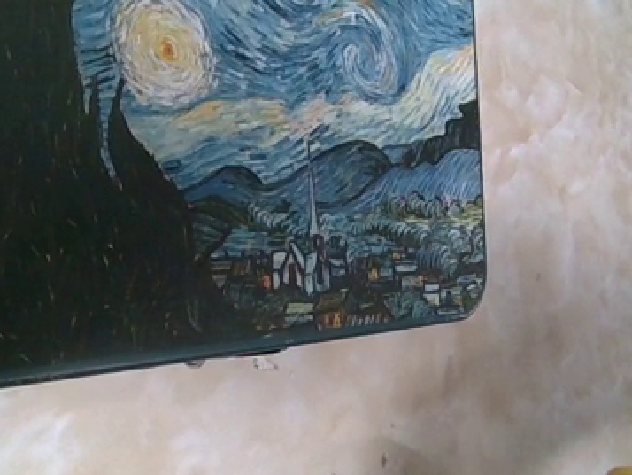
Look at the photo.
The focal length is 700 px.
If I'm looking through this camera, how far away is the painted case at (x=131, y=78)? A rough figure will do.
=> 13 cm
Point (x=498, y=303) or point (x=23, y=261): which one is nearer the camera?
=> point (x=23, y=261)
Which of point (x=510, y=238) and point (x=107, y=39) is the camera farther from?
=> point (x=510, y=238)
I want to know how far point (x=103, y=415) is from the camera. A rough figure will do.
=> 20 cm
